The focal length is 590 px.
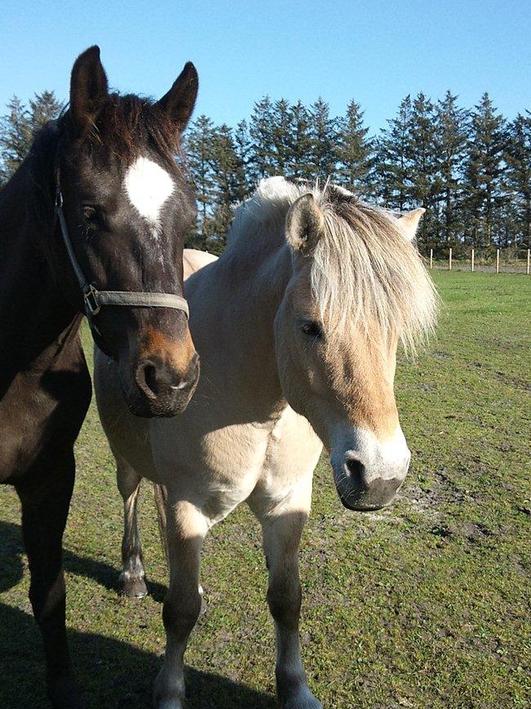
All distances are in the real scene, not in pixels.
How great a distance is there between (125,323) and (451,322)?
13197 mm

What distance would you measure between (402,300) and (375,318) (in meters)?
0.12

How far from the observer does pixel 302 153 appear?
47766mm

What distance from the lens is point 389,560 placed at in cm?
391

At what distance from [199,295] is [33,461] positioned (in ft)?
3.35

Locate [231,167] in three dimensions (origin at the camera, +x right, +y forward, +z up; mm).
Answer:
(-2676, 46028, 14787)

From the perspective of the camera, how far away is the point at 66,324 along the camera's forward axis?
220 centimetres

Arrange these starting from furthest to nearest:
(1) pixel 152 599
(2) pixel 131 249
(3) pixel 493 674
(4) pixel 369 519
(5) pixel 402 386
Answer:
(5) pixel 402 386 → (4) pixel 369 519 → (1) pixel 152 599 → (3) pixel 493 674 → (2) pixel 131 249

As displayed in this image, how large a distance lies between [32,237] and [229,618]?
2406 mm

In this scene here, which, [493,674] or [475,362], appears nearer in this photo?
[493,674]

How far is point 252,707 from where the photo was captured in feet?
8.98

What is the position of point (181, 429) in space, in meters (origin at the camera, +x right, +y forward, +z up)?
(-0.36, 2.53, -0.32)

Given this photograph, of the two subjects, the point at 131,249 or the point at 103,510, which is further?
the point at 103,510

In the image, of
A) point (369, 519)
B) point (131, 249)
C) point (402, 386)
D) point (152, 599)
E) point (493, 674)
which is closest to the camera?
point (131, 249)

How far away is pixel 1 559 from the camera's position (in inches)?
159

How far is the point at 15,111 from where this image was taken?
2875cm

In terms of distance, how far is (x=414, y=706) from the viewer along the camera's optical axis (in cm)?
270

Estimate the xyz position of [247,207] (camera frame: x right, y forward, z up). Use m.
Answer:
(-0.08, 2.52, 0.63)

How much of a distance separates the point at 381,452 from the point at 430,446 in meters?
4.37

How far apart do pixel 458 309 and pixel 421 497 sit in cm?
1260

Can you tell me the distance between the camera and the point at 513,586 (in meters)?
3.59

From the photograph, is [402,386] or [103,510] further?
[402,386]

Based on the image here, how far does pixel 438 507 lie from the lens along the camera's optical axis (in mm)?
4623
